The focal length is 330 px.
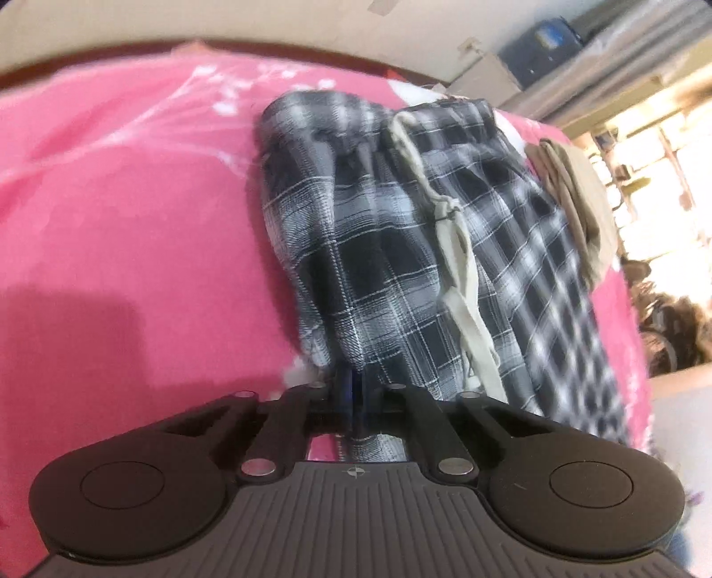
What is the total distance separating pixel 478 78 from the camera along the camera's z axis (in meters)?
1.172

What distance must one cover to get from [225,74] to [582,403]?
1.484 feet

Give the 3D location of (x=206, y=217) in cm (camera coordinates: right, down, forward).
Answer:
(-7.1, -3.6, 14.2)

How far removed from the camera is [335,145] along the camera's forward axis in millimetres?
171

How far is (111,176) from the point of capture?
118 mm

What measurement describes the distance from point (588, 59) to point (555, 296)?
128.1 cm

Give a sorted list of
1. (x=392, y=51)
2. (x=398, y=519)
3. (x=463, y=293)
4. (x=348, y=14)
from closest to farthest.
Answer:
(x=398, y=519), (x=463, y=293), (x=348, y=14), (x=392, y=51)

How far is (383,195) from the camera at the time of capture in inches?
7.59

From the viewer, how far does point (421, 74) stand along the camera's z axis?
117.2cm

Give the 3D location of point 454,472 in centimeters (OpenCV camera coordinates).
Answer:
(2.0, 3.7, 6.0)

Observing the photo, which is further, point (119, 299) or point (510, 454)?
point (119, 299)

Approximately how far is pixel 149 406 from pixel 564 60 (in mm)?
1546

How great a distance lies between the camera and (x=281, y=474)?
60 millimetres

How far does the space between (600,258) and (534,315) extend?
215 mm

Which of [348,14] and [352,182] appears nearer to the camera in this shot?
[352,182]

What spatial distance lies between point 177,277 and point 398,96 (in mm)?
262

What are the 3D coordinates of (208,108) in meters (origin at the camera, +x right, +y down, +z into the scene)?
(-0.086, -0.107, 0.157)

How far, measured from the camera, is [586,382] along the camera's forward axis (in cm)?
32.0

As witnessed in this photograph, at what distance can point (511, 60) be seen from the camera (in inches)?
41.94

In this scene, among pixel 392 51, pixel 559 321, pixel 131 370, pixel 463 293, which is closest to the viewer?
pixel 131 370

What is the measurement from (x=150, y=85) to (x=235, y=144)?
0.073 metres

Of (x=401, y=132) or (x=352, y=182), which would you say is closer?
(x=352, y=182)

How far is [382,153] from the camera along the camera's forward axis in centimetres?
20.0
